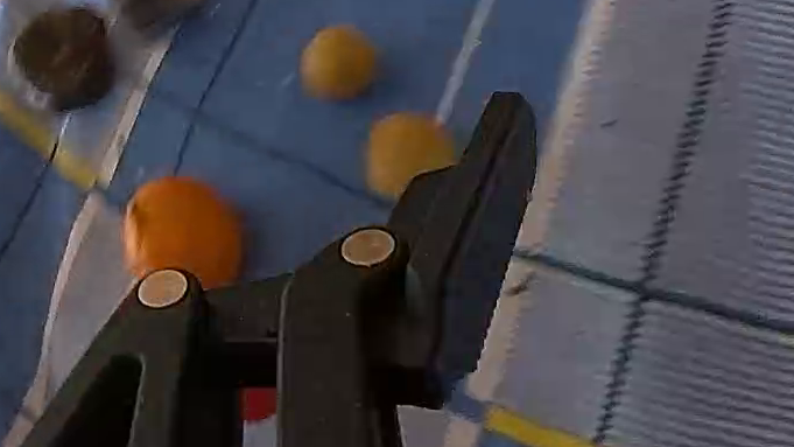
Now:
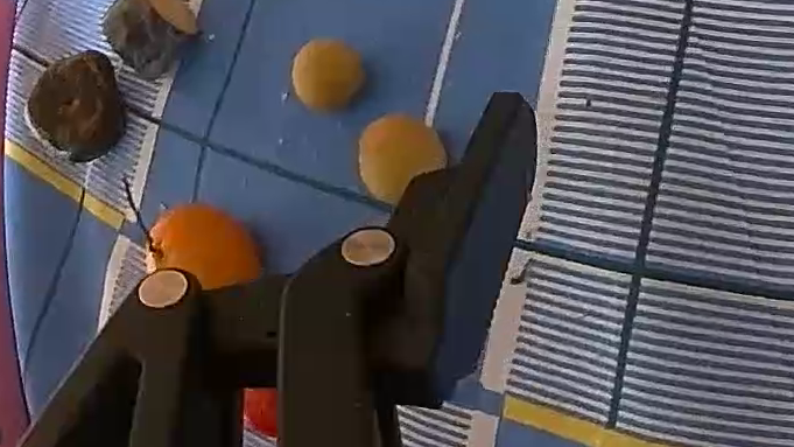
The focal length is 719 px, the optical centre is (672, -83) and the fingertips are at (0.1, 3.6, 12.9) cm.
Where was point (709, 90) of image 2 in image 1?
[726, 126]
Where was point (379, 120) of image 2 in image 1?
[389, 117]
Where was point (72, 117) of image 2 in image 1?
[57, 67]
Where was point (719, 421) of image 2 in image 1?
[706, 445]
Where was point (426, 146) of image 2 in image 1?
[432, 146]
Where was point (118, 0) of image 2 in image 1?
out of view
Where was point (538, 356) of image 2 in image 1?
[528, 369]
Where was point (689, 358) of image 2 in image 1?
[682, 382]
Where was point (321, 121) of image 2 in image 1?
[326, 110]
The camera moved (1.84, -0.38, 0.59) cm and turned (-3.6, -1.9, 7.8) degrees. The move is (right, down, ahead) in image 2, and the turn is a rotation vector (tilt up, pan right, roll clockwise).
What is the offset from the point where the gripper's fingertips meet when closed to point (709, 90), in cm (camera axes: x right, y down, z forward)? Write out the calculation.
Match in image 1: (726, 126)
Lens distortion: small
With the camera's turn undone = (726, 126) rotated by (3.6, 1.9, -7.8) degrees = (773, 68)
Parallax in x = 773 − 709 = 64 px
Pixels from centre = 773 − 672 = 101 px
Depth = (focal length × move right − pixels from centre × move ahead) ÷ parallax = (719 × 1.84 − 101 × 0.59) ÷ 64 = (1322.96 − 59.59) ÷ 64 = 1263.37 ÷ 64 = 19.7 cm
Right of the camera = (x − centre x) × depth ÷ focal length = (709 − 672) × 19.7 ÷ 719 = 1.0 cm
Down from the camera = (y − centre y) × depth ÷ focal length = (90 − (-83)) × 19.7 ÷ 719 = 4.7 cm
Offset = (right, down, depth) − fingertips = (1.0, 4.7, 19.7) − (0.1, 3.6, 12.9) = (0.9, 1.1, 6.8) cm
Between the fingers? no
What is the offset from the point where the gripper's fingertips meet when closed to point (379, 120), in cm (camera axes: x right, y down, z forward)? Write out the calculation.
Match in image 1: (389, 117)
Lens distortion: too large to triangulate
Depth by eye ≈ 19.0 cm
Right of the camera ≈ -8.5 cm
Down from the camera ≈ 5.9 cm
Offset = (right, down, depth) − fingertips = (-8.5, 5.9, 19.0) − (0.1, 3.6, 12.9) = (-8.6, 2.3, 6.1) cm
Between the fingers? no
